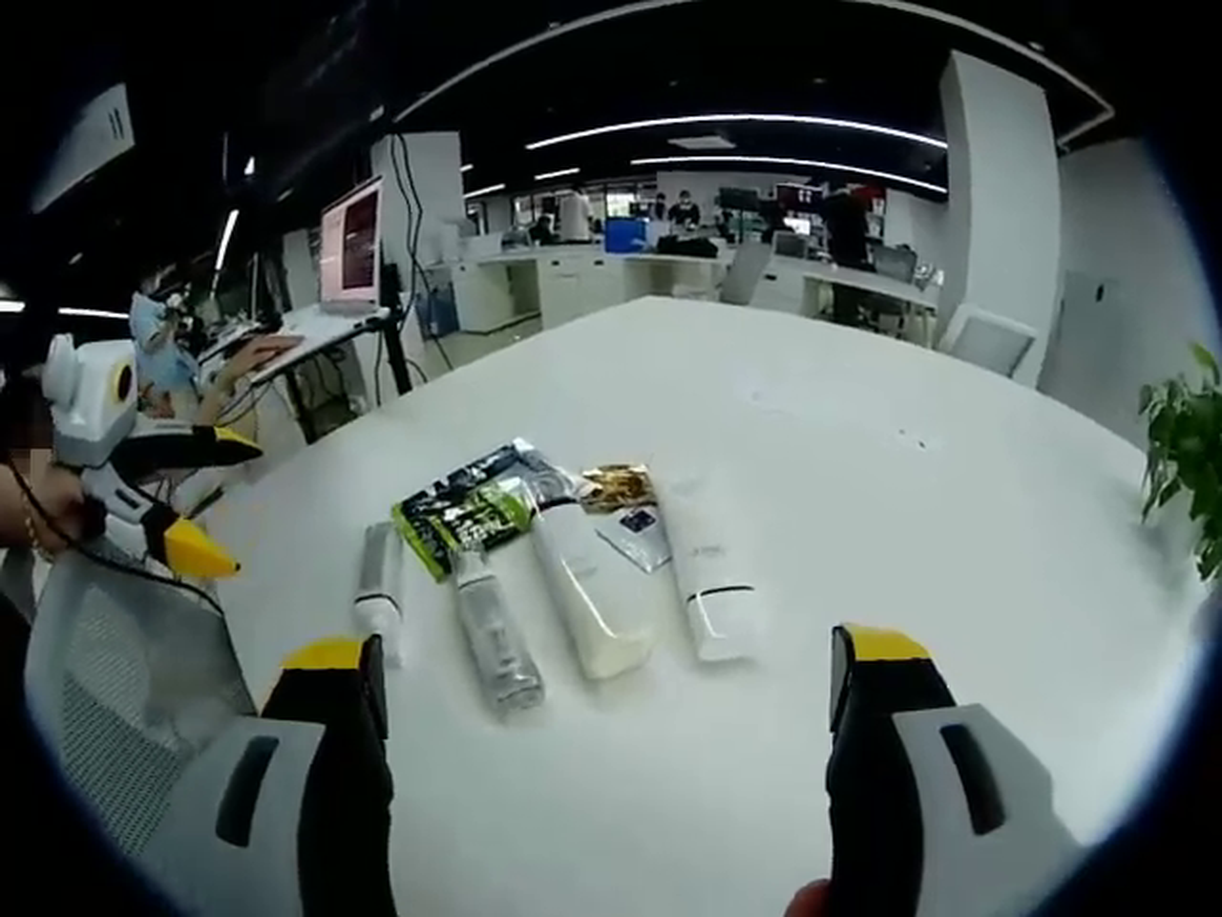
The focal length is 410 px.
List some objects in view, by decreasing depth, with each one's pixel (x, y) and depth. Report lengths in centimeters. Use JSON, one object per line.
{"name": "gray mesh chair", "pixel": [892, 262], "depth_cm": 262.1}
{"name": "blue box", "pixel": [623, 235], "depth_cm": 257.3}
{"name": "gray mesh chair", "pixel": [751, 260], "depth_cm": 184.7}
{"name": "white plastic bottle", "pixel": [377, 610], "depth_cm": 21.8}
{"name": "white plastic bottle", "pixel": [718, 598], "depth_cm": 21.8}
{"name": "white plastic bottle", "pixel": [611, 635], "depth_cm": 19.3}
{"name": "clear plastic bottle", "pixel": [508, 677], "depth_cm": 18.3}

